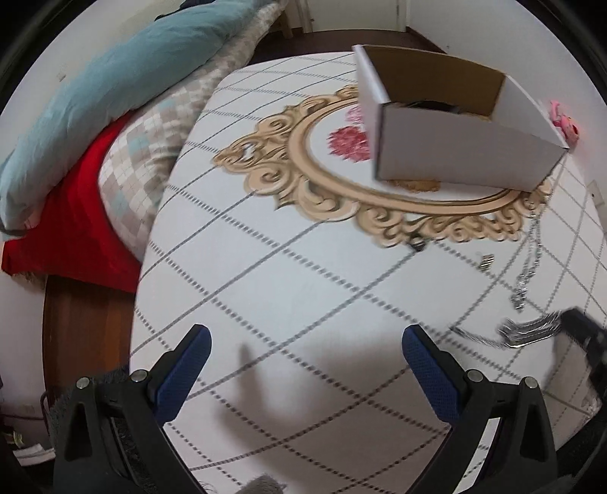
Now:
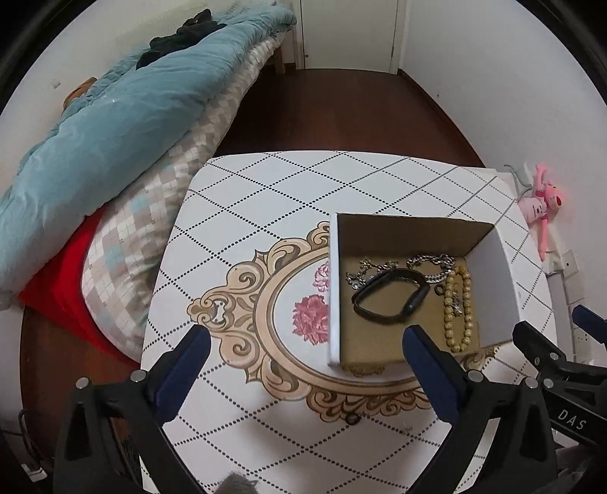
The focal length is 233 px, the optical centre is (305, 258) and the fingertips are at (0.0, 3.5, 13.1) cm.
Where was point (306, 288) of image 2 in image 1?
[340, 123]
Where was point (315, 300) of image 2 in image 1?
[350, 129]
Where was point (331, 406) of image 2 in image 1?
[388, 225]
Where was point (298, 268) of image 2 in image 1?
[330, 111]
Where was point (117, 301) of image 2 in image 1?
[135, 181]
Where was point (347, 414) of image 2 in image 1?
[410, 237]
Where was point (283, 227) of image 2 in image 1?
[310, 91]
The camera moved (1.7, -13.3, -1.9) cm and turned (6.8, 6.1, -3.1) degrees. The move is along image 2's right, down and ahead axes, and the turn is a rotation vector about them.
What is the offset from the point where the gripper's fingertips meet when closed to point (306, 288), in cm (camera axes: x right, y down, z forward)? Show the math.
Same point in image 1: (340, 123)
Lens distortion: too large to triangulate
Estimated depth ≈ 22.9 cm
Right of the camera = (x − centre x) × depth ÷ focal length = (306 − 305) × 22.9 ÷ 233 = 0.1 cm
Down from the camera = (y − centre y) × depth ÷ focal length = (288 − 258) × 22.9 ÷ 233 = 2.9 cm
From the fingertips = (right, down, depth) − fingertips = (0.1, 2.9, 22.9) − (0.0, 3.5, 13.1) = (0.1, -0.6, 9.8) cm
Is that point where the fingertips would close? no
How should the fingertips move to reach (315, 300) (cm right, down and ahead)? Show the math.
Same point in image 1: (350, 129)
Lens distortion: too large to triangulate
Estimated depth ≈ 22.3 cm
Right of the camera = (x − centre x) × depth ÷ focal length = (315 − 305) × 22.3 ÷ 233 = 1.0 cm
Down from the camera = (y − centre y) × depth ÷ focal length = (300 − 258) × 22.3 ÷ 233 = 4.0 cm
From the fingertips = (right, down, depth) − fingertips = (1.0, 4.0, 22.3) − (0.0, 3.5, 13.1) = (1.0, 0.5, 9.2) cm
Is that point where the fingertips would close? no
